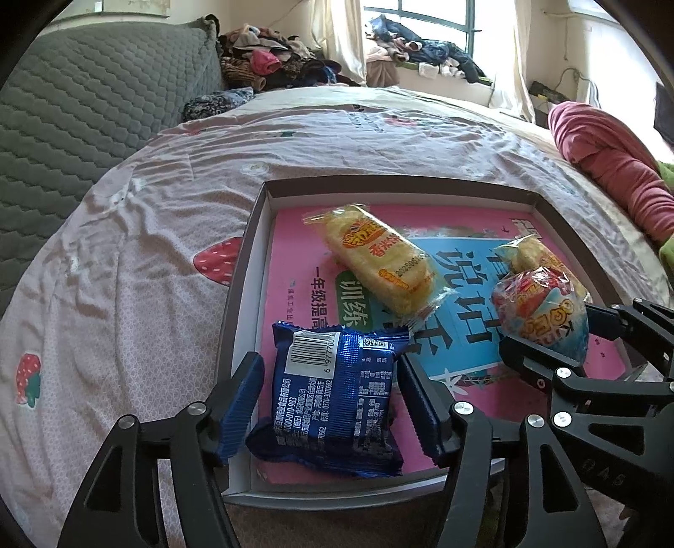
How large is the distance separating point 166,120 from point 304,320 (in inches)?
35.67

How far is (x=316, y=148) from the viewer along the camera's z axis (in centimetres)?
30.9

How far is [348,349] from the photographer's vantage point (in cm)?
11.4

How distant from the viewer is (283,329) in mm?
126

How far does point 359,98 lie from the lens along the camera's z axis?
0.77 m

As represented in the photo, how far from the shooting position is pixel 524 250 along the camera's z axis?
6.11 inches

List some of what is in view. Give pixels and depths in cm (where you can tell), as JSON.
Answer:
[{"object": "blue snack packet", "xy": [337, 392], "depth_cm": 10.2}, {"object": "grey quilted cushion", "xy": [76, 105]}, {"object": "red blanket", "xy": [610, 165]}, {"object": "shallow cardboard box", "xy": [252, 235], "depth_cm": 16.8}, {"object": "pink strawberry-print sheet", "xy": [139, 261], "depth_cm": 18.8}]

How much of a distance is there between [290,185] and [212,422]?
196 mm

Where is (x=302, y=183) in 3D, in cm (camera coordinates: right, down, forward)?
(-2.6, -9.2, 21.3)

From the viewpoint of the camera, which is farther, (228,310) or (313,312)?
(313,312)

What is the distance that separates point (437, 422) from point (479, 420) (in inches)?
0.55

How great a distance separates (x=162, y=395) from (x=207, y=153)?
362 millimetres

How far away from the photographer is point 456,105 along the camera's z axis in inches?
32.40

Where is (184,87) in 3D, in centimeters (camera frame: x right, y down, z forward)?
(-57.1, -77.2, 64.8)

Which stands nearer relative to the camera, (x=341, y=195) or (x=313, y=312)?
(x=313, y=312)

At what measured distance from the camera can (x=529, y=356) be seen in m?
0.10

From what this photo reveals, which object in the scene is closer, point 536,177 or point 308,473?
point 308,473

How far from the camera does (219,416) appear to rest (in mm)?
69
